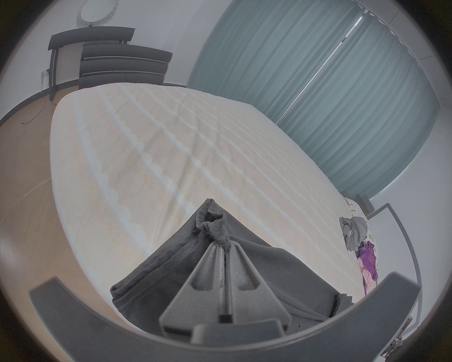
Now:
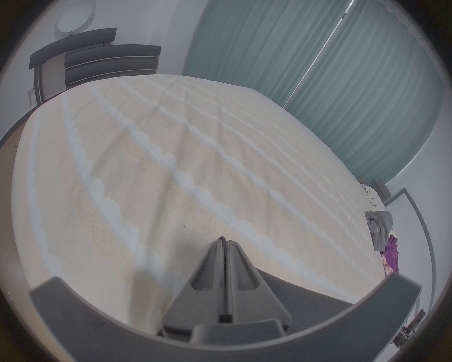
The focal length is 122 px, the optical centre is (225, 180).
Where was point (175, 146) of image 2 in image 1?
[191, 144]
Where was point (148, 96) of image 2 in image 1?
[170, 107]
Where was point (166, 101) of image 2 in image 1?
[183, 112]
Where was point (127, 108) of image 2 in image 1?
[157, 114]
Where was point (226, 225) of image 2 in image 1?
[217, 188]
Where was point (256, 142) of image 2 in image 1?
[242, 149]
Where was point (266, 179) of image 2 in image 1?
[244, 171]
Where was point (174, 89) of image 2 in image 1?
[187, 103]
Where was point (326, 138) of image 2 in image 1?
[313, 153]
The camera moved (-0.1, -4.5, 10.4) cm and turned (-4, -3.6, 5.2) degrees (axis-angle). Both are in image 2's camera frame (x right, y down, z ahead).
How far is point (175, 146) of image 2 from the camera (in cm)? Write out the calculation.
Match in image 1: (191, 144)
Lens distortion: small
With the camera's turn undone = (191, 144) rotated by (4, 3.6, -5.2) degrees = (195, 138)
Parallax in x = 195 - 175 = 20 px
Pixels from centre = 195 - 225 = -30 px
Depth = (focal length · move right - pixels from centre · move ahead) / parallax = (122 · (-0.1) - (-30) · 10.4) / 20 = (-12.2 - (-312)) / 20 = 299.8 / 20 = 15.0 cm
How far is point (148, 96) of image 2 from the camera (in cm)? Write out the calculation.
Match in image 1: (170, 107)
Lens distortion: too large to triangulate
Depth ≈ 20.4 cm
